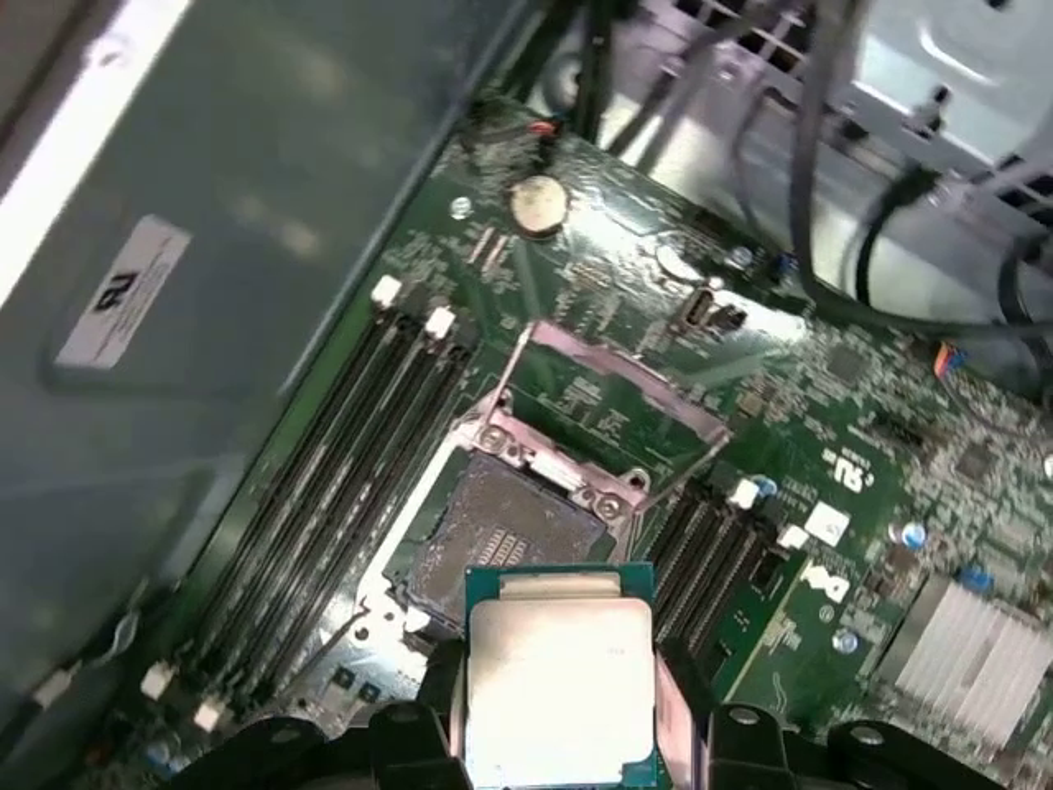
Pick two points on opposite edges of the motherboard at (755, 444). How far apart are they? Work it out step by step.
Actual span ≈ 27.8 cm
Edges: (269, 439), (1042, 448)
Apparent span = √((1042 - 269)² + (448 - 439)²) = 773 px
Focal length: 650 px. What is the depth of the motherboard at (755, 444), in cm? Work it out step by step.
Depth = focal length · actual span / apparent span = 650 · 27.8 / 773 = 23.4 cm
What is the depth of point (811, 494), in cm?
23.2
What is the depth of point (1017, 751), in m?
0.231
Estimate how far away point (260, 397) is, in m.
0.209
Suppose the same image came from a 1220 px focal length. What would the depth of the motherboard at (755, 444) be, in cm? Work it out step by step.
Depth = focal length · actual span / apparent span = 1220 · 27.8 / 773 = 43.9 cm
